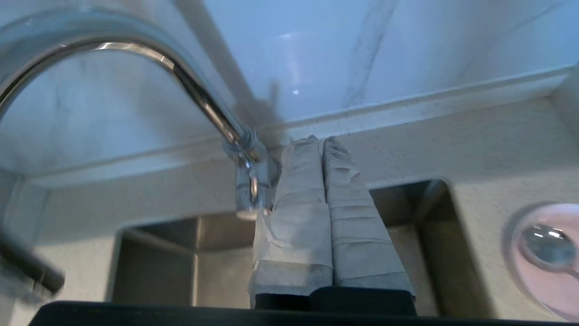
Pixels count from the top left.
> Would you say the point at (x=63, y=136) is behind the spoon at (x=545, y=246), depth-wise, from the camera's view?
yes
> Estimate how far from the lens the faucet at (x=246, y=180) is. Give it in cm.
37.1 centimetres
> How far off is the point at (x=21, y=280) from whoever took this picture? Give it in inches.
6.5 inches
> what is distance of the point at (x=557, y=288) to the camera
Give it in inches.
12.1 inches
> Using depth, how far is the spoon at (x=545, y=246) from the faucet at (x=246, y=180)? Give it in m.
0.352 metres
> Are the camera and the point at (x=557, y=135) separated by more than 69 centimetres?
no
